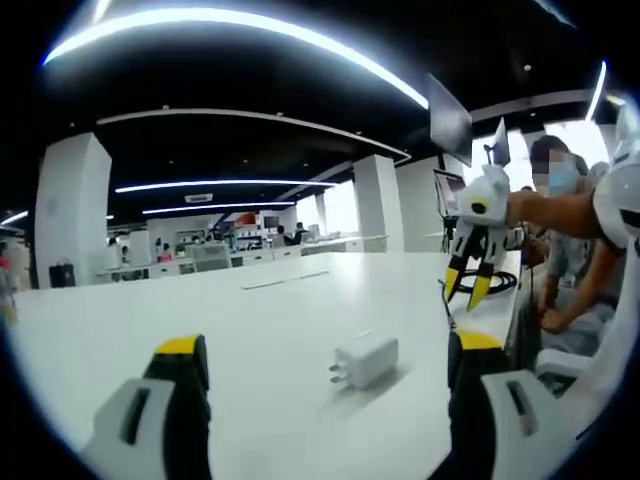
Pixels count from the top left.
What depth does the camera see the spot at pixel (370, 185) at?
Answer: 4.8m
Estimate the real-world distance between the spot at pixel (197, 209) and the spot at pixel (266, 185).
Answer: 2.4m
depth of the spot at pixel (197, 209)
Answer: 5.7m
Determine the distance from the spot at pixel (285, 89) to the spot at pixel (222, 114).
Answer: 1.0m
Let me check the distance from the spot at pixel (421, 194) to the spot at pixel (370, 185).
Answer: 1.5m
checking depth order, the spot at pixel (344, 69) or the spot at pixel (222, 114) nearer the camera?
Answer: The spot at pixel (344, 69)
